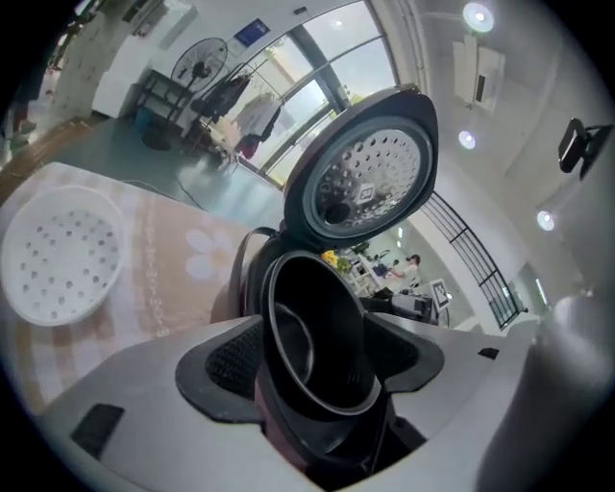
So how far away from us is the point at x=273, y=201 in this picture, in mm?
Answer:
2911 millimeters
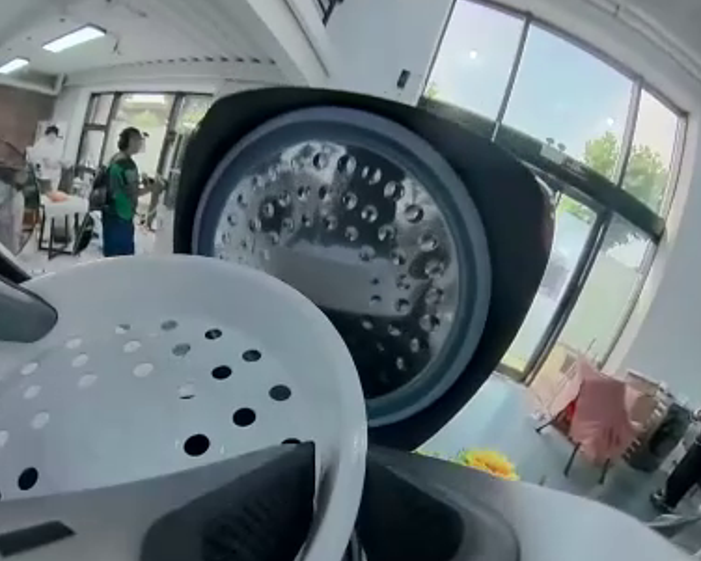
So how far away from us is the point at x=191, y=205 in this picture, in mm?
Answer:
214 millimeters
